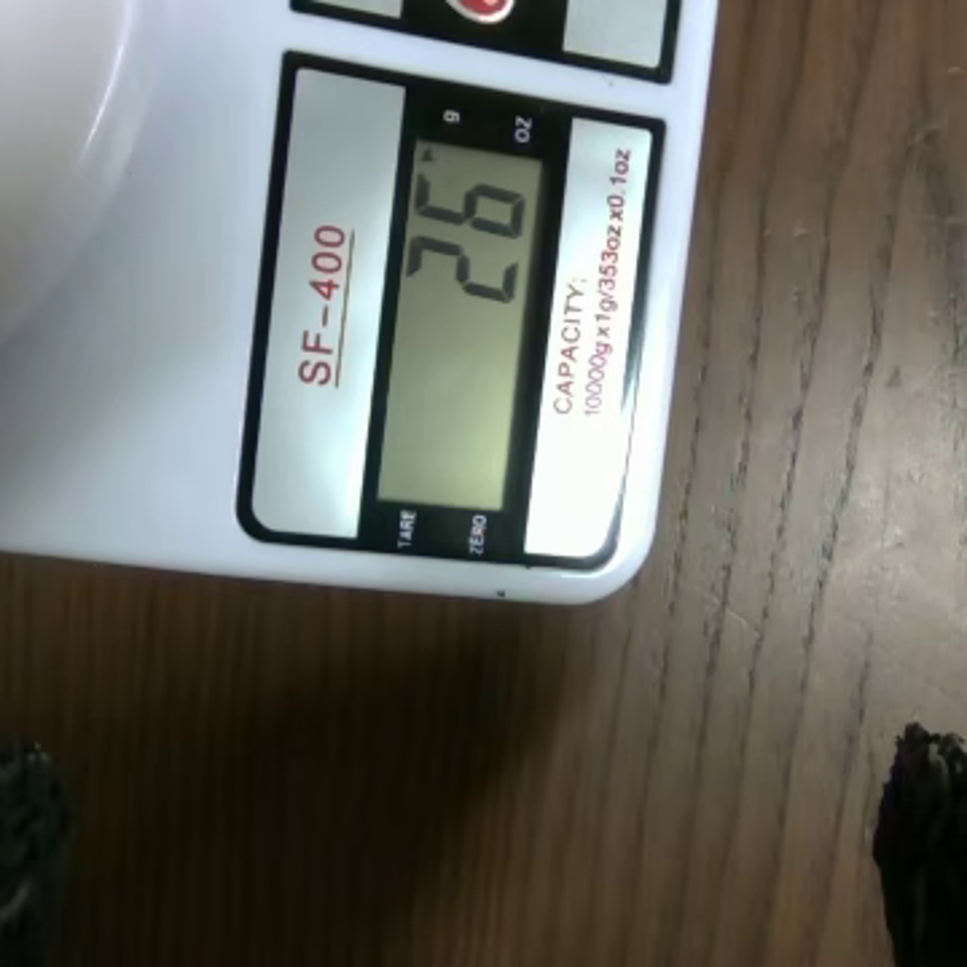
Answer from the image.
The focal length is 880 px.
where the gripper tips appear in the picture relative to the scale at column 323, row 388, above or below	below
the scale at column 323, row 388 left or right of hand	left
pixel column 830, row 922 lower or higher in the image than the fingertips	lower
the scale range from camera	0.12 m
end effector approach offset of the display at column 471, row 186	0.06 m
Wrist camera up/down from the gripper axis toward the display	up
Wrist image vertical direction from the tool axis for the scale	up
